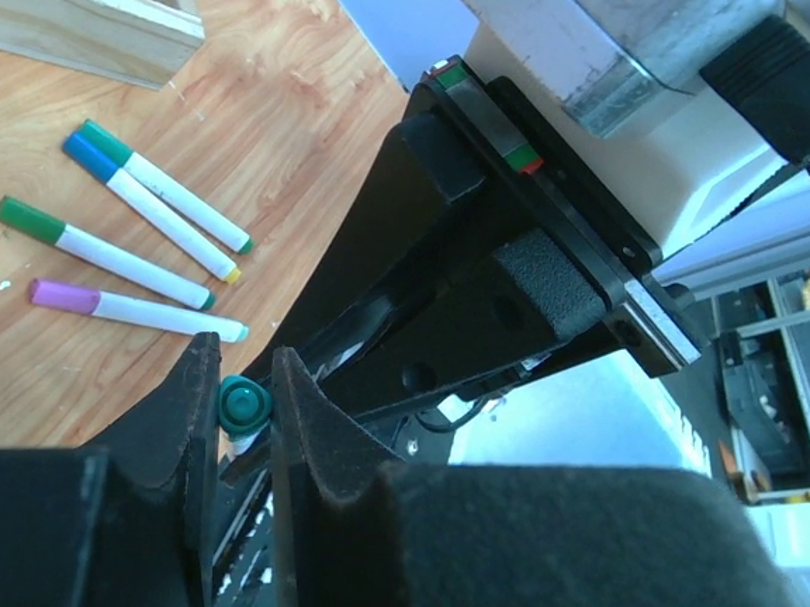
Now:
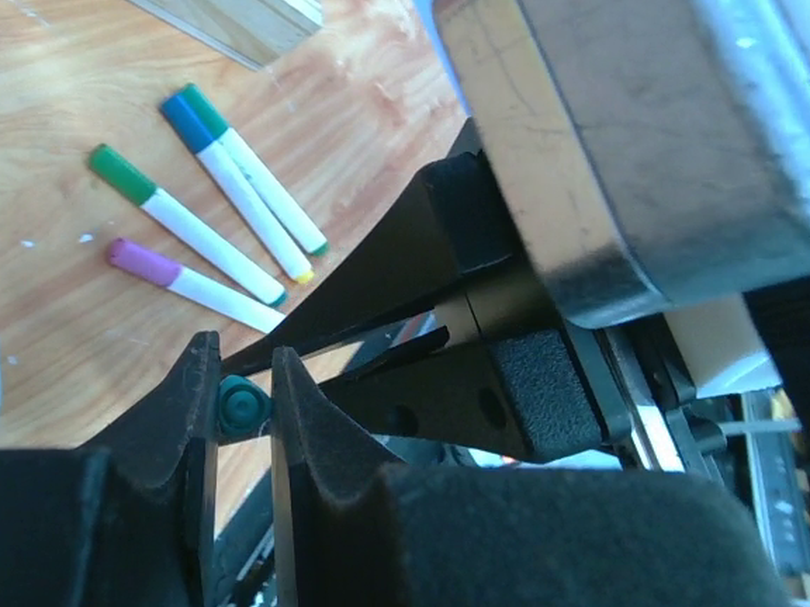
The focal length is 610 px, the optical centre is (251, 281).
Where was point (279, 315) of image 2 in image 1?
[210, 317]
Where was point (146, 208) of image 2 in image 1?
[60, 245]
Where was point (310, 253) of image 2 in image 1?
[236, 252]
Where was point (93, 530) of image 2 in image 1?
on the gripper
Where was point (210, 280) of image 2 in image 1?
[134, 299]
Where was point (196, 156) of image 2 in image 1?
[106, 185]
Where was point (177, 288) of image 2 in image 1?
[102, 313]
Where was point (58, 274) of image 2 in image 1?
out of view
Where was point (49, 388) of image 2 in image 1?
out of view
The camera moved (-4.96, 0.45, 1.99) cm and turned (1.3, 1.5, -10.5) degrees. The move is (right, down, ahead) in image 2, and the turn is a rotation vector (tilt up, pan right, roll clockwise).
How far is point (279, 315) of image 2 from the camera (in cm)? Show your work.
Match in image 1: (210, 317)
Lens distortion: small
Corrected for the turn = (210, 317) rotated by (-1.3, -1.5, 10.5) degrees = (187, 321)
Disparity in x = 187 - 279 = -92 px
Pixels from centre = 187 - 251 = -64 px
Depth = (focal length × move right - pixels from centre × move ahead) / disparity = (610 × (-4.96) - (-64) × 1.99) / (-92) = (-3025.6 - (-127.36)) / (-92) = -2898.24 / (-92) = 31.5 cm
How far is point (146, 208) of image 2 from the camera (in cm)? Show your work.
Match in image 1: (60, 245)
Lens distortion: small
Corrected for the turn = (60, 245) rotated by (-1.3, -1.5, 10.5) degrees = (51, 223)
Disparity in x = 51 - 146 = -95 px
Pixels from centre = 51 - 251 = -200 px
Depth = (focal length × move right - pixels from centre × move ahead) / disparity = (610 × (-4.96) - (-200) × 1.99) / (-95) = (-3025.6 - (-398)) / (-95) = -2627.6 / (-95) = 27.7 cm
